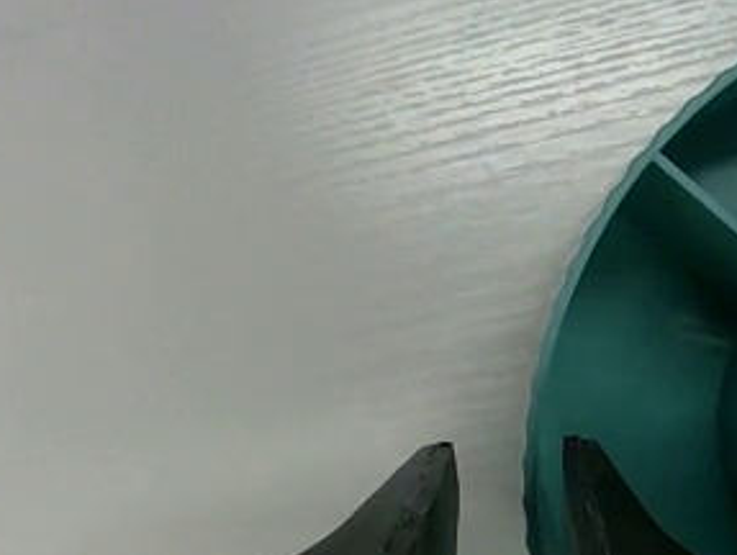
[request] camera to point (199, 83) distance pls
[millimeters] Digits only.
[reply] 245
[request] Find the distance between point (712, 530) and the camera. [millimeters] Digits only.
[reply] 195
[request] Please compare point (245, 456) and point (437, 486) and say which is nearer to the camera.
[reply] point (437, 486)
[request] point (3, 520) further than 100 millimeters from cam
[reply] Yep.
